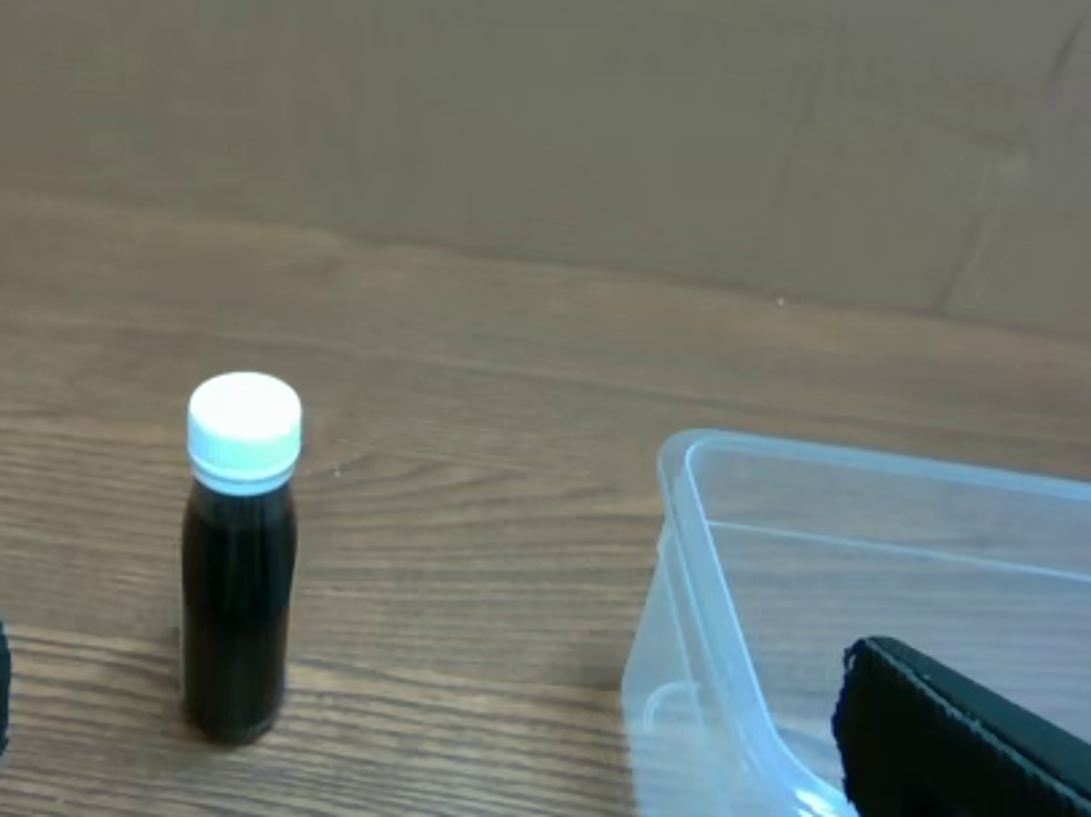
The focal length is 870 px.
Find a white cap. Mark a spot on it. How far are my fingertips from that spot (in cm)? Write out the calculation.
Where the fingertips would meet: at (415, 670), depth ≈ 9.5 cm
White cap: at (242, 413), depth ≈ 22.6 cm
Forward = object depth - fingertip depth = 22.6 - 9.5 = 13.1 cm
Right of the fingertips ≈ -4.6 cm
Down from the fingertips ≈ -2.0 cm
Total distance = sqrt(forward^2 + right^2 + down^2) = sqrt(13.1^2 + (-4.6)^2 + (-2.0)^2) = 14.0 cm
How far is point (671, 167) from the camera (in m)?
0.58
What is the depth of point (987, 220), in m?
0.60
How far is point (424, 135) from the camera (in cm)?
57.8
